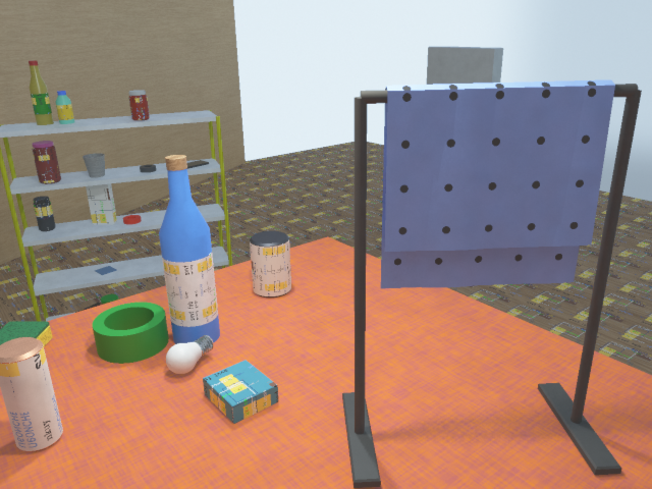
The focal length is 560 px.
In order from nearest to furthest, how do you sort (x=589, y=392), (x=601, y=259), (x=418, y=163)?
(x=418, y=163) < (x=601, y=259) < (x=589, y=392)

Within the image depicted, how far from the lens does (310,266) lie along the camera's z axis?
1189mm

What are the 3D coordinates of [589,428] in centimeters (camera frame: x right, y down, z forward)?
(32.2, 22.5, 68.7)

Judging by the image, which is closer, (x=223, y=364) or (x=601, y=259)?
(x=601, y=259)

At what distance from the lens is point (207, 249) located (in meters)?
0.858

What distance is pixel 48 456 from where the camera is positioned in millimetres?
676

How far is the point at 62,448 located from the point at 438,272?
50.3 cm

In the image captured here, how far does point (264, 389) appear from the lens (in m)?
0.745

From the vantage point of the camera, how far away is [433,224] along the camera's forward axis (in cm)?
58.4

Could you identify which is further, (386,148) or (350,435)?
(350,435)

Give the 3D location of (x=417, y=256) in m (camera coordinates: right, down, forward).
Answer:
(0.101, 0.013, 0.622)

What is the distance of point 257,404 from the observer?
0.740m

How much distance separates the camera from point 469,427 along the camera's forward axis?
0.710 metres

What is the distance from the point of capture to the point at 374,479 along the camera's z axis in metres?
0.618

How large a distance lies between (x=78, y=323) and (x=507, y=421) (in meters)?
0.718

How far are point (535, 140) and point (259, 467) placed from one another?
0.471 m

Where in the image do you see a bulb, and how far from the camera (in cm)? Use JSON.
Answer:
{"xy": [187, 355], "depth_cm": 81.3}

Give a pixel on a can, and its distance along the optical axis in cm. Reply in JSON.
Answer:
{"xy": [29, 394], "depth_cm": 65.3}

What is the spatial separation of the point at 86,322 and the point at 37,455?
13.15 inches
